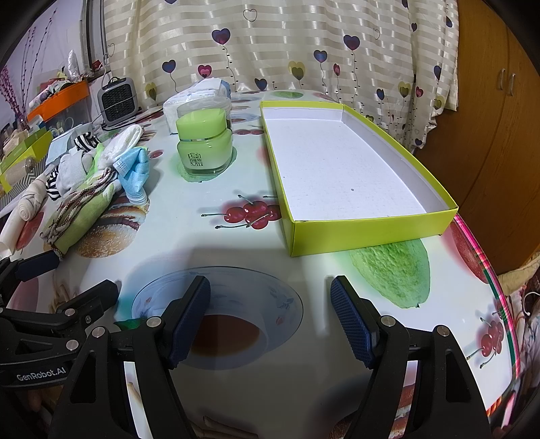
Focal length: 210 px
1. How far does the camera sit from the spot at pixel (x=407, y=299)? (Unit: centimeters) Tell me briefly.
The distance between the lens and the spot at pixel (x=407, y=299) is 11cm.
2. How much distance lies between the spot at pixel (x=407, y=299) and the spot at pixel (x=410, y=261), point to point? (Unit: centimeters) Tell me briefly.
The spot at pixel (x=407, y=299) and the spot at pixel (x=410, y=261) sit about 3cm from each other.
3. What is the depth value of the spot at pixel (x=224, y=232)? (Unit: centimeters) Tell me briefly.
Along the camera's viewing axis, the spot at pixel (x=224, y=232) is 15cm out.
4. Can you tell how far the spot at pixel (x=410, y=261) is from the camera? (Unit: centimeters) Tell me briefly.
From the lens, the spot at pixel (x=410, y=261) is about 13cm away.
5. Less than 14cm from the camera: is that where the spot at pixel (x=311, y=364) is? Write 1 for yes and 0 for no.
1
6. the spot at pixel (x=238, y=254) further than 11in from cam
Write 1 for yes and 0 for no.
0
